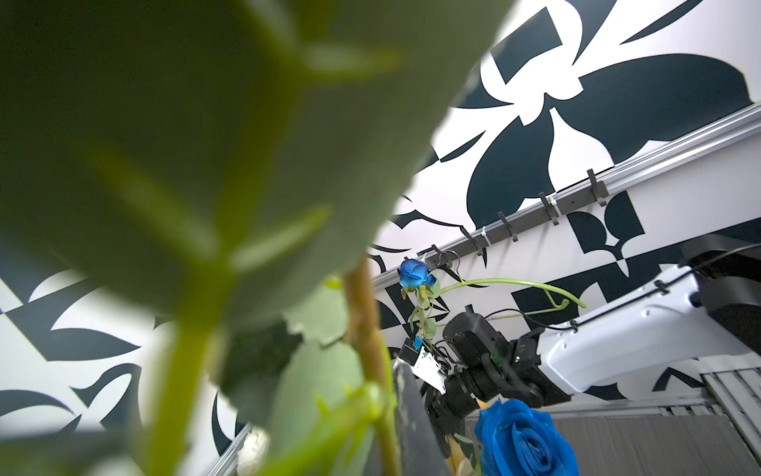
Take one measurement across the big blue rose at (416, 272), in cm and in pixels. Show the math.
True size ≈ 5.8 cm
Opposite edges: (399, 274), (429, 271)
Size in the image = sqrt((429 - 399)^2 + (274 - 271)^2) = 30 px
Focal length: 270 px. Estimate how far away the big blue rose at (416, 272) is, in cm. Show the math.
Distance from the camera = focal length * true size / size in the image = 270 * 5.8 / 30 = 52.2 cm
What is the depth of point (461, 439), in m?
0.40
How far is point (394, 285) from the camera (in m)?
0.73
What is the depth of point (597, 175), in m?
0.47
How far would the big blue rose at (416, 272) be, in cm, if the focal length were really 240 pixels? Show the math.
Distance from the camera = focal length * true size / size in the image = 240 * 5.8 / 30 = 46.4 cm
